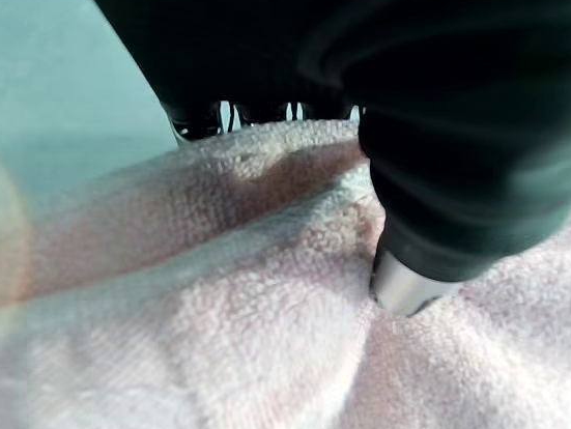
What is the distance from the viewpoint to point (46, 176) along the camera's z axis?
0.192m

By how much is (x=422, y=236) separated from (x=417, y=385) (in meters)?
0.048

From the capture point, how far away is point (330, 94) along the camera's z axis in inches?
3.31

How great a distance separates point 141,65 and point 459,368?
118mm

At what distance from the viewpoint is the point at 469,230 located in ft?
0.227

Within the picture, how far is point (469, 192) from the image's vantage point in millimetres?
61

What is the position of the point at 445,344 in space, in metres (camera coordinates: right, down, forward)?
(0.048, 0.039, 0.094)

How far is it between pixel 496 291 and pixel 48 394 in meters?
0.164

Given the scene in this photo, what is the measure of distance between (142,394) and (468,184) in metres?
0.124

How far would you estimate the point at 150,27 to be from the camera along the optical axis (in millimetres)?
67

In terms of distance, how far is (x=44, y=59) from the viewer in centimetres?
21.7

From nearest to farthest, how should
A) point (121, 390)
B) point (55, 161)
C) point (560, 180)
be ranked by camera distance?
point (560, 180) < point (121, 390) < point (55, 161)

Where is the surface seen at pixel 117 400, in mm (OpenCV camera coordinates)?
(-61, 68, 118)

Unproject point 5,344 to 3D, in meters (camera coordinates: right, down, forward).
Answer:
(-0.112, 0.053, 0.133)

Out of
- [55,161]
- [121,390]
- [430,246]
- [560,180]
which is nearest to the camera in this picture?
[560,180]

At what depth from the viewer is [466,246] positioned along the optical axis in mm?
72

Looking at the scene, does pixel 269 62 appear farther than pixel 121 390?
No

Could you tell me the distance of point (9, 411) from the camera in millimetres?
122

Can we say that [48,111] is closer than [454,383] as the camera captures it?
No

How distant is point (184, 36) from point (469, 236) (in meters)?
0.072

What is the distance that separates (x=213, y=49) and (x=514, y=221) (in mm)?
70

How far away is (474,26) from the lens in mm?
44
